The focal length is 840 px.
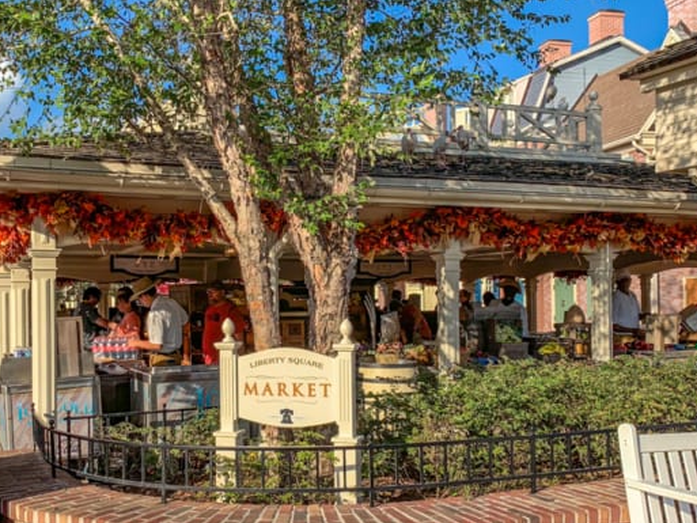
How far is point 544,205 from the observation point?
31.6 ft

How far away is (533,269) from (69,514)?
472 inches

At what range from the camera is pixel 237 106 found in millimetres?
6116

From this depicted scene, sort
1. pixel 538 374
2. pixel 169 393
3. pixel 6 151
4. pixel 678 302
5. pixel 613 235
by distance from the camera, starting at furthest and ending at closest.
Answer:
pixel 678 302
pixel 613 235
pixel 169 393
pixel 6 151
pixel 538 374

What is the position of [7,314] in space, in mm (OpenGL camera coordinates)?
(-4699, -723, -11309)

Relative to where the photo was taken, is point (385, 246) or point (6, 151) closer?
point (6, 151)

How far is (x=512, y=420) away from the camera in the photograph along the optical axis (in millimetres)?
5265

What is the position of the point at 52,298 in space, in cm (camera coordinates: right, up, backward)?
(-264, -32, -736)

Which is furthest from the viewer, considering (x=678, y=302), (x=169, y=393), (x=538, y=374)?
(x=678, y=302)

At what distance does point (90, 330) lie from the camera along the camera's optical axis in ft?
39.8

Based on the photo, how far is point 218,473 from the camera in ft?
16.2

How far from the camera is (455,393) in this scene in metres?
5.57

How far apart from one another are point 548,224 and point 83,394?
223 inches

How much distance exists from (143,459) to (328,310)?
1.72m

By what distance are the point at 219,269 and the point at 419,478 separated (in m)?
9.11

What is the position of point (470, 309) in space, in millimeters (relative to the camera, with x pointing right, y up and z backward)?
(1990, -787, -13997)

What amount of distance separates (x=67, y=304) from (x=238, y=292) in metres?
15.3

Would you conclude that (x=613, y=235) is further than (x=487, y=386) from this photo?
Yes

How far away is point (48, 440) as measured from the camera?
18.4ft

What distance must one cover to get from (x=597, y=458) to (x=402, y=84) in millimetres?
2768

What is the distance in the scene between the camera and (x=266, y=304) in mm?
5713

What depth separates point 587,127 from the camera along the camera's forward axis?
41.5ft
